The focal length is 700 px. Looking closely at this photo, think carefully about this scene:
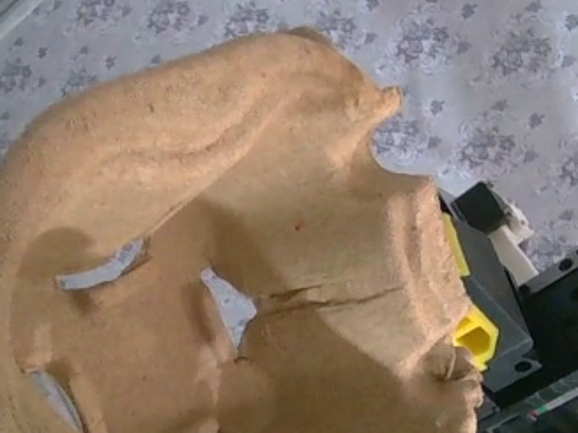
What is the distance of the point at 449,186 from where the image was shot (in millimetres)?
681

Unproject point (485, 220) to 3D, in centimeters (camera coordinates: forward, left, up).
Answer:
(34.1, -9.2, -0.2)

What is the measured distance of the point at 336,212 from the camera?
13.9 cm

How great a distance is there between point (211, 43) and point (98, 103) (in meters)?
0.661

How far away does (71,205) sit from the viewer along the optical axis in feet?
0.294

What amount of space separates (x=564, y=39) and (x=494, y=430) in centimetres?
46.7

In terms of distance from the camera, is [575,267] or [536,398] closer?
[536,398]

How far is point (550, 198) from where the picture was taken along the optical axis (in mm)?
659

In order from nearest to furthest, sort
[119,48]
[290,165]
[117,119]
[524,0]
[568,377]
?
[117,119] → [290,165] → [568,377] → [524,0] → [119,48]

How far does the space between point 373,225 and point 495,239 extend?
0.704 feet

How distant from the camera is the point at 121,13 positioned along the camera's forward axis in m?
0.748

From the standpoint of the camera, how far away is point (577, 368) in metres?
0.251

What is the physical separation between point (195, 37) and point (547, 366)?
22.09 inches

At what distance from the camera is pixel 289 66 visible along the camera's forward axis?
11.5 centimetres

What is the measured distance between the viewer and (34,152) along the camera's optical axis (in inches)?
3.21

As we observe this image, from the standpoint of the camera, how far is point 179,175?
0.103 metres

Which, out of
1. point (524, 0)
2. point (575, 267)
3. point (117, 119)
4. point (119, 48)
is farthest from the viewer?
point (119, 48)

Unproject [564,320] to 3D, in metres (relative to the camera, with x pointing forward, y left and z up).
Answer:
(0.269, -0.102, -0.039)

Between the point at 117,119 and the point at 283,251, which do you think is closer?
the point at 117,119

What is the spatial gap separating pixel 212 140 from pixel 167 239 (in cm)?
3.8

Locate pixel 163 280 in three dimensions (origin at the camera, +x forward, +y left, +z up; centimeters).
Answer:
(13.7, 2.5, -1.3)

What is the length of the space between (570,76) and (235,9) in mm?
318

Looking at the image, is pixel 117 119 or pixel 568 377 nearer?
pixel 117 119
